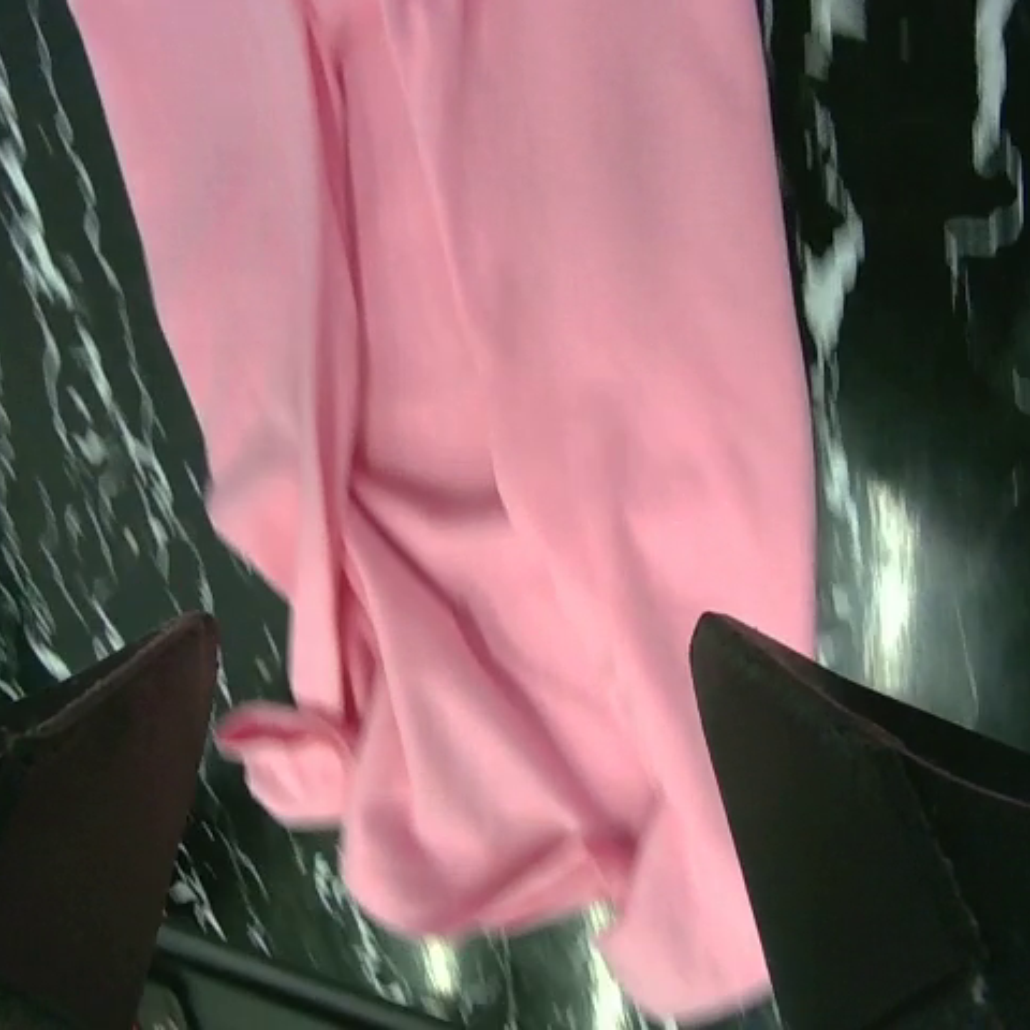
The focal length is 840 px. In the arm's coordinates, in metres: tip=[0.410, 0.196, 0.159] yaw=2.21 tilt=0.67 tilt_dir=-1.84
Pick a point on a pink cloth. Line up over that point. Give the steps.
Pink cloth: pixel (464, 237)
Spot straight below the gripper: (649, 445)
Offset right in the image ≈ -0.062 m
Offset up in the image ≈ 0.062 m
Image right, in the arm's axes = (cos(yaw), sin(yaw)) = (cos(2.21), sin(2.21)) = (-0.597, 0.803)
Image up, in the arm's axes = (-sin(yaw), cos(yaw)) = (-0.803, -0.597)
Move = offset right · image right + offset up · image up = -0.062 · (-0.597, 0.803) + 0.062 · (-0.803, -0.597) = (-0.013, -0.087) m
New position = tip + move = (0.410, 0.196) + (-0.013, -0.087) = (0.397, 0.109) m
Length of the move = √((-0.013)² + (-0.087)²) = 0.088 m
Lined up to begin with (within 0.02 m)? 0.088 ≥ 0.02, so no
